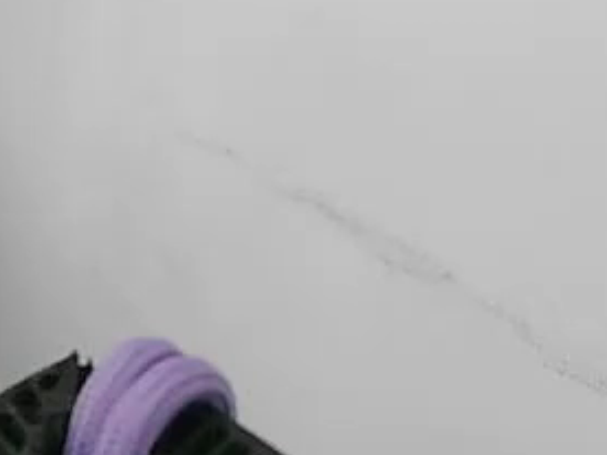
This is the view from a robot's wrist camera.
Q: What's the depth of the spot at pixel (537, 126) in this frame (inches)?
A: 24.2
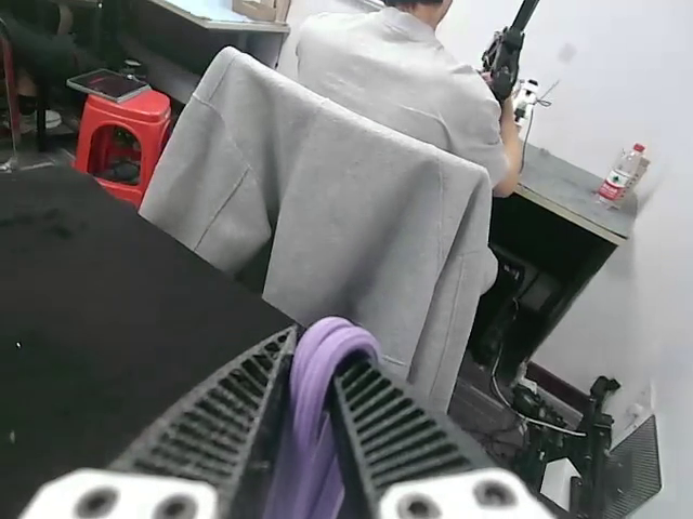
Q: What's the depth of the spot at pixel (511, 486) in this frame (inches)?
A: 3.0
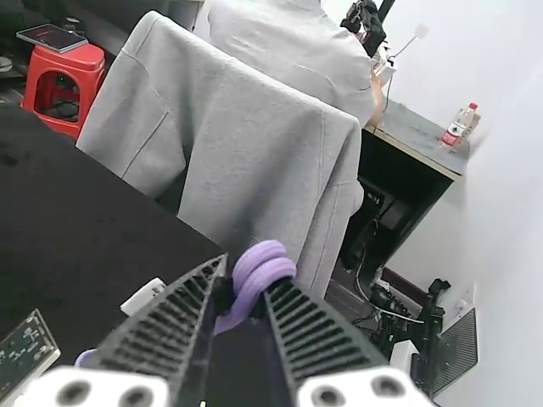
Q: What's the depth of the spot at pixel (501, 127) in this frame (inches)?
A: 70.8
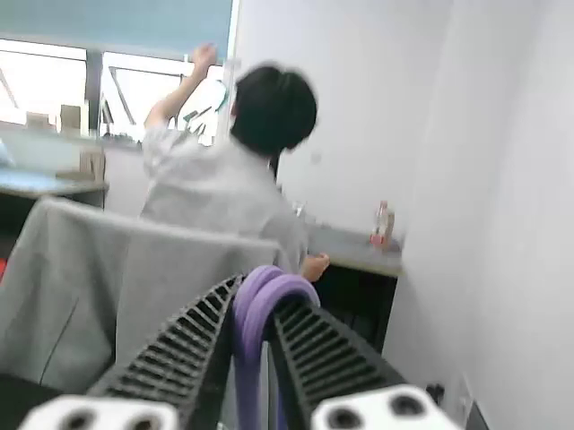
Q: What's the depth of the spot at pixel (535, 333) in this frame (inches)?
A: 43.9
